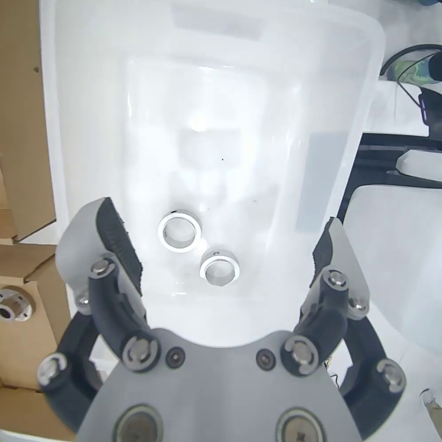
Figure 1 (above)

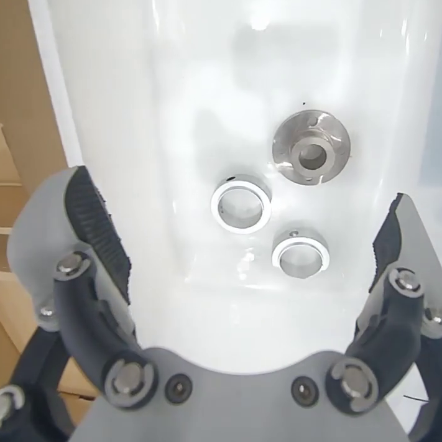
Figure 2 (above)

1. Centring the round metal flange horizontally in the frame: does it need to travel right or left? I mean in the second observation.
Left.
